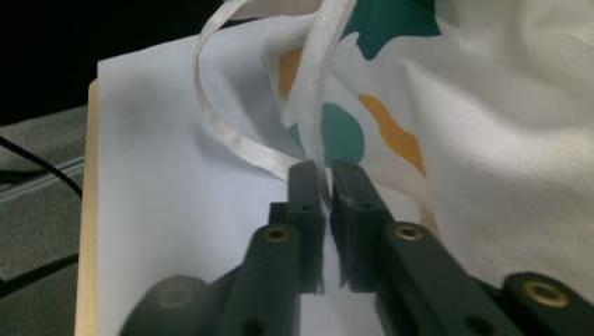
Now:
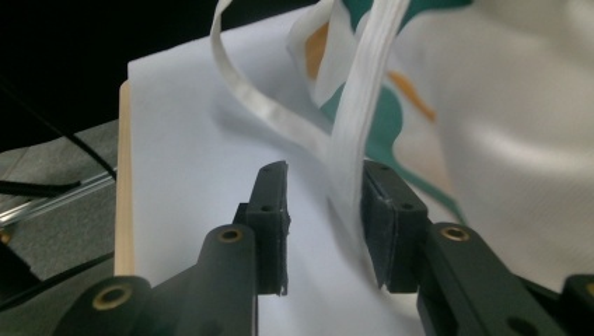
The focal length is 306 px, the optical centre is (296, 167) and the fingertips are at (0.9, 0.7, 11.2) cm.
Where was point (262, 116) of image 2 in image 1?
[225, 141]
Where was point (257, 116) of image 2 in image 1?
[221, 140]
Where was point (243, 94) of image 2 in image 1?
[209, 118]
